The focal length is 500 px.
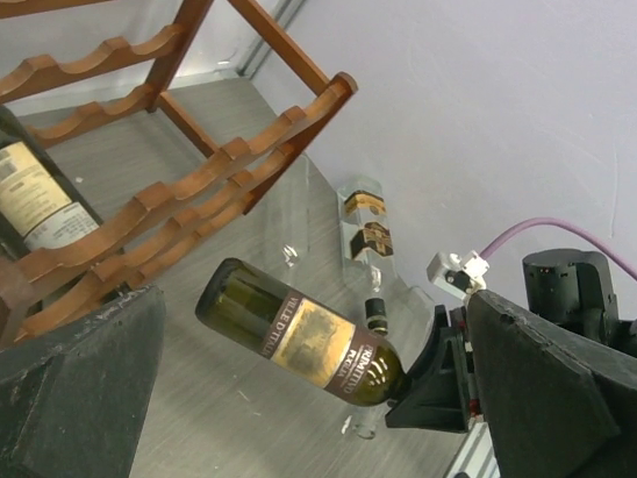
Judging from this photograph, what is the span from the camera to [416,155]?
2.667 feet

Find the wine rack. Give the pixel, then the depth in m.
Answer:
[62, 78], 0.510 m

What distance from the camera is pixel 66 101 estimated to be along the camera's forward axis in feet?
2.143

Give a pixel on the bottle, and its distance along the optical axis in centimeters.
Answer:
(301,333), 46.5 centimeters

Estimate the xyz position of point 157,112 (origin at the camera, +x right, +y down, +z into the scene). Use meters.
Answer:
(-0.237, -0.187, 0.738)

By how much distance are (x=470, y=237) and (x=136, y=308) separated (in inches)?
29.36

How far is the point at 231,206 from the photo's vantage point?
0.695m

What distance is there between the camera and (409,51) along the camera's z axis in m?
0.756

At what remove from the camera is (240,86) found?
0.883 metres

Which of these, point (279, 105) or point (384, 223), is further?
point (279, 105)

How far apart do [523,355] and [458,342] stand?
0.365m

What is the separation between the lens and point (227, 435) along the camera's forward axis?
56.0 centimetres

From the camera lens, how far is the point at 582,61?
2.075ft

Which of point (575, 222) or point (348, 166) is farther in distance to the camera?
point (348, 166)

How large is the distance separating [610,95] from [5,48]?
72.1 cm

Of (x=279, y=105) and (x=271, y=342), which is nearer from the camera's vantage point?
(x=271, y=342)

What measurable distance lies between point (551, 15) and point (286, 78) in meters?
0.446

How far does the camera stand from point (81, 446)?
0.097m

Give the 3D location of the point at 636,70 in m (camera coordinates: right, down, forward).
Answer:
(0.390, -0.206, 0.603)
